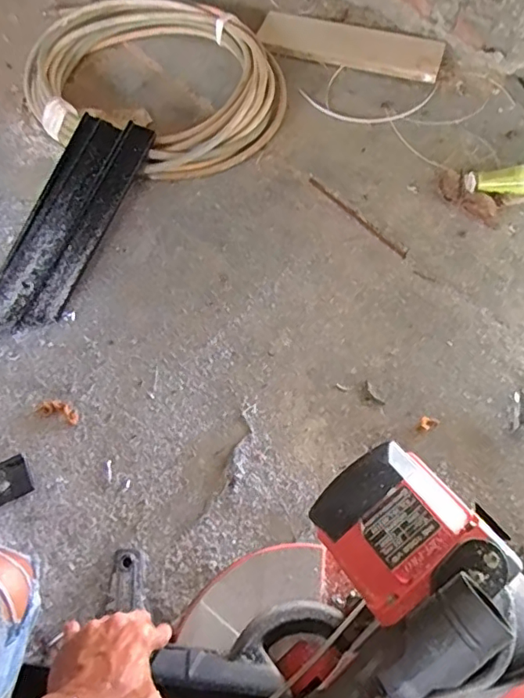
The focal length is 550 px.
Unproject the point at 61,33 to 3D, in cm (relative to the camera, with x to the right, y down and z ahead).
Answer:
(-34.4, -54.2, 92.7)

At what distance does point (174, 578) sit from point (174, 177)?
0.586 m

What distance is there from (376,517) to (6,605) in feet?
1.014

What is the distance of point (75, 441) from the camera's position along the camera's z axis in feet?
2.330

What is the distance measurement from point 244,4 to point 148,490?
37.30 inches

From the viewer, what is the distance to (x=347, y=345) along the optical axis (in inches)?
30.31

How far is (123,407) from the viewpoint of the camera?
2.389 ft

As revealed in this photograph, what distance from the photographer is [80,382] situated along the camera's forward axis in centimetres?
73.9

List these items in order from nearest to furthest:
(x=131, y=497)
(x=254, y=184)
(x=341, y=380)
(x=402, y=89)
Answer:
(x=131, y=497) → (x=341, y=380) → (x=254, y=184) → (x=402, y=89)

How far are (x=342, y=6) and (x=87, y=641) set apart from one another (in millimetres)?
1126

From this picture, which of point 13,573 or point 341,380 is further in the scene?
point 341,380

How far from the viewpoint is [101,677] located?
45.0cm

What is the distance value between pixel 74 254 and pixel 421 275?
20.03 inches

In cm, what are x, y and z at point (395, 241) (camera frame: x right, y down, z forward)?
(20.6, -16.6, 83.8)

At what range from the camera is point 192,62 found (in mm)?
993

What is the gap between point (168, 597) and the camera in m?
0.631

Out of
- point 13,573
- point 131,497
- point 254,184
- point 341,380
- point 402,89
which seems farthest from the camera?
point 402,89

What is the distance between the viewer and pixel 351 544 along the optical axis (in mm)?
412

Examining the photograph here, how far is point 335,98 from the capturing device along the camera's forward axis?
96.5 cm

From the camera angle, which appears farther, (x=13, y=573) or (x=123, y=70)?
(x=123, y=70)

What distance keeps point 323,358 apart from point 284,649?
0.361m

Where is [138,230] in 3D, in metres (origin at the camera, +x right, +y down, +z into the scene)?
(-0.190, -0.181, 0.836)
